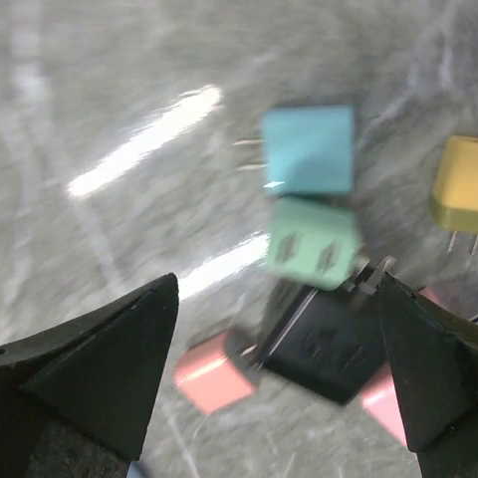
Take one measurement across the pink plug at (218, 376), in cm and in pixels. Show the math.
Real span ≈ 4.5 cm
Endpoints: (202, 342), (232, 403)
Apparent span = √((232 − 202)² + (403 − 342)²) = 68 px
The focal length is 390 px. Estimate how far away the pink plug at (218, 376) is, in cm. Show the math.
Depth = focal length × real span / apparent span = 390 × 4.5 / 68 = 25.8 cm
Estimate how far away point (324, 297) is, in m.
0.184
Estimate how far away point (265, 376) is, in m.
0.284
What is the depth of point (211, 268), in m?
0.248
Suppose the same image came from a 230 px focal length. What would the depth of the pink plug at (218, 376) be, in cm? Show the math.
Depth = focal length × real span / apparent span = 230 × 4.5 / 68 = 15.2 cm
